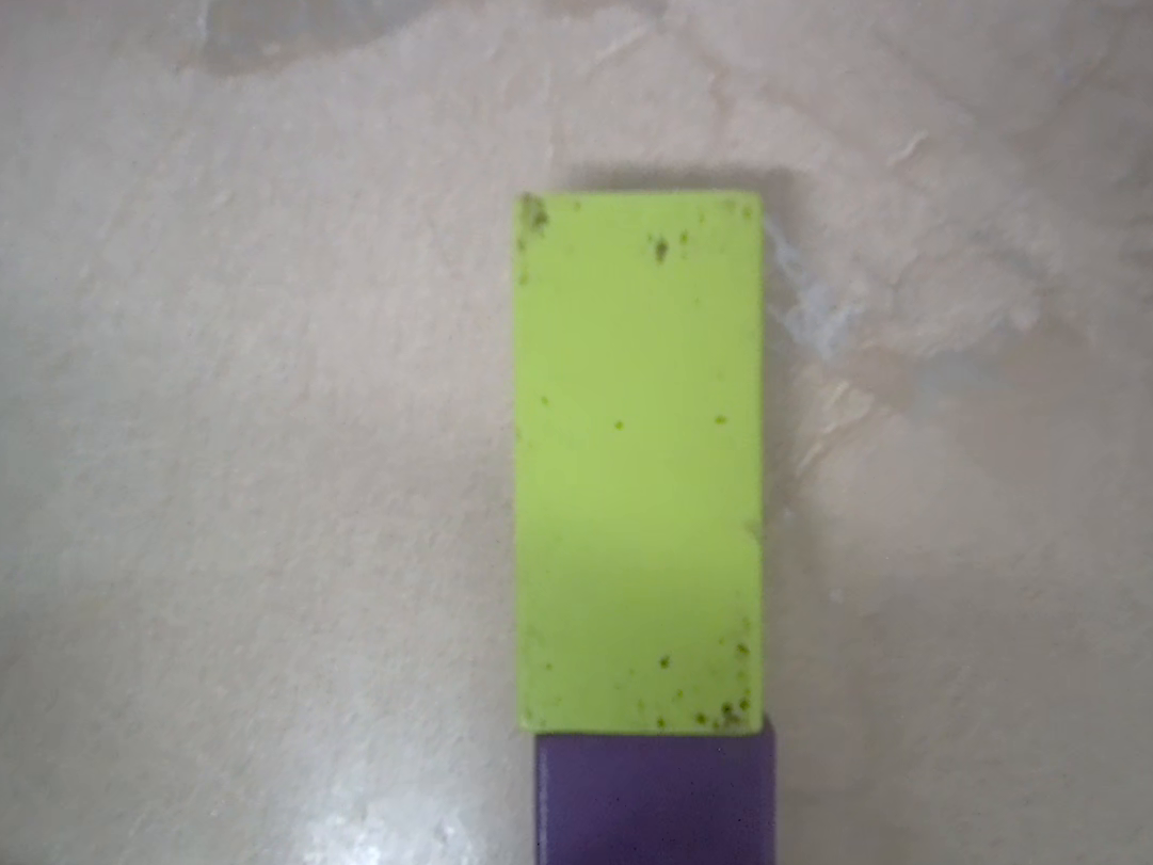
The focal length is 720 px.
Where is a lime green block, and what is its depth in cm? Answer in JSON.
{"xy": [642, 310], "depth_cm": 8.6}
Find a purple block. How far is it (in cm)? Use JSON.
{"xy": [656, 807], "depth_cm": 8.6}
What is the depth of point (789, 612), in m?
0.102
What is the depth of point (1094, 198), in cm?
10.0
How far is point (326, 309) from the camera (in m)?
0.102
